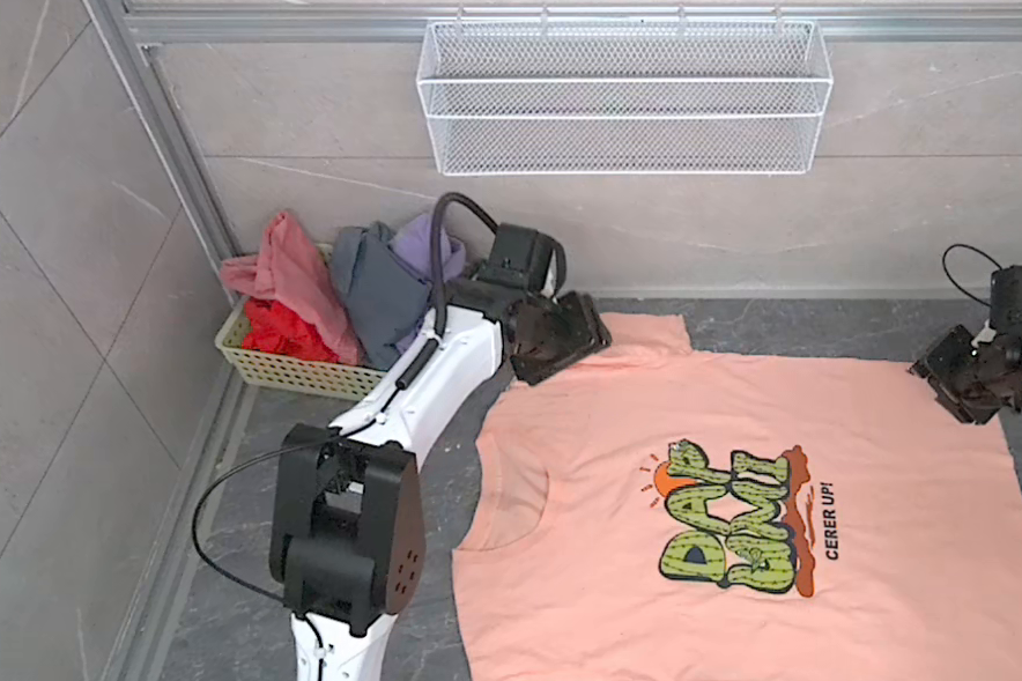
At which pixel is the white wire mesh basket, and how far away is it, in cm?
(500, 109), 89.7 cm
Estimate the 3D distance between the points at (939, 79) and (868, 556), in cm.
57.0
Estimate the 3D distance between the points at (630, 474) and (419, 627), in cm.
30.3
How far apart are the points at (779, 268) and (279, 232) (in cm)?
69.2
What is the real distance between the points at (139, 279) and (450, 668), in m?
0.595
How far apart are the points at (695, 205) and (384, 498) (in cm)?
71.1
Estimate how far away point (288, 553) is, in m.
0.589
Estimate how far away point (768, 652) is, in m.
0.907
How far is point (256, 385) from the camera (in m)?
1.126
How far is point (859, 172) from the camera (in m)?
1.100
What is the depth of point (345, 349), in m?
1.046
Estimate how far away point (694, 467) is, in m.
1.046
